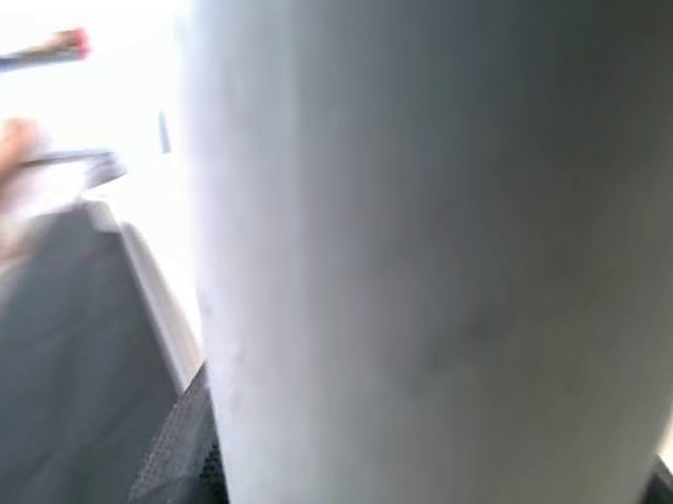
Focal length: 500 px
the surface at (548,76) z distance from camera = 3.8 cm
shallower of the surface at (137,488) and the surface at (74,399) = the surface at (137,488)
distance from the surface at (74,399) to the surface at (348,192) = 27.2 cm
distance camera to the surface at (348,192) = 4.3 cm
